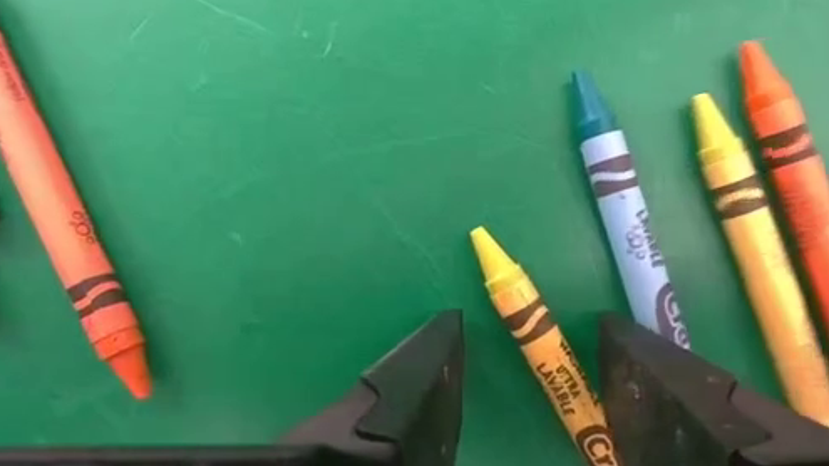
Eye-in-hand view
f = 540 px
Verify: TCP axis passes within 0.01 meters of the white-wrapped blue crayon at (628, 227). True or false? false
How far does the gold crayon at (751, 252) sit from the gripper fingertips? 4.5 centimeters
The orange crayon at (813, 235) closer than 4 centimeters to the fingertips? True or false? false
